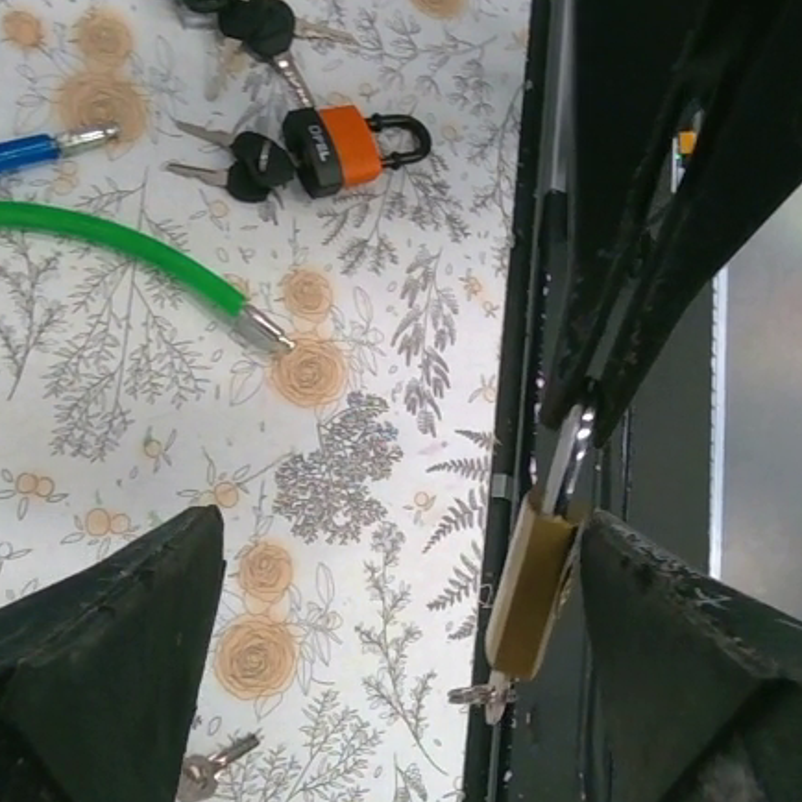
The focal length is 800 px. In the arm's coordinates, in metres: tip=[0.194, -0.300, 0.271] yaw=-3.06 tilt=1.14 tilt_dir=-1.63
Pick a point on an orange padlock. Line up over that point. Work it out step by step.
Orange padlock: at (333, 146)
Where the gripper would land: (244, 589)
Offset right in the picture: about 0.030 m
Offset up in the picture: about 0.229 m
Picture right, in the arm's axes = (cos(yaw), sin(yaw)) = (cos(-3.06), sin(-3.06)) = (-0.997, -0.082)
Picture up, in the arm's axes = (-sin(yaw), cos(yaw)) = (0.082, -0.997)
Move = offset right * picture right + offset up * picture up = 0.030 * (-0.997, -0.082) + 0.229 * (0.082, -0.997) = (-0.011, -0.231) m
Goal = tip + move = (0.194, -0.300) + (-0.011, -0.231) = (0.183, -0.531) m
Length of the move = sqrt((-0.011)^2 + (-0.231)^2) = 0.231 m
Already lined up (within 0.02 m)? 0.231 >= 0.02, so no
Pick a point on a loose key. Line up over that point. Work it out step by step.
Loose key: at (209, 771)
Where the gripper would land: (244, 589)
Offset right in the picture: about -0.012 m
Offset up in the picture: about -0.083 m
Picture right, in the arm's axes = (cos(yaw), sin(yaw)) = (cos(-3.06), sin(-3.06)) = (-0.997, -0.082)
Picture up, in the arm's axes = (-sin(yaw), cos(yaw)) = (0.082, -0.997)
Move = offset right * picture right + offset up * picture up = -0.012 * (-0.997, -0.082) + (-0.083) * (0.082, -0.997) = (0.005, 0.084) m
Goal = tip + move = (0.194, -0.300) + (0.005, 0.084) = (0.199, -0.216) m
Length of the move = sqrt(0.005^2 + 0.084^2) = 0.084 m
Already lined up (within 0.02 m)? 0.084 >= 0.02, so no
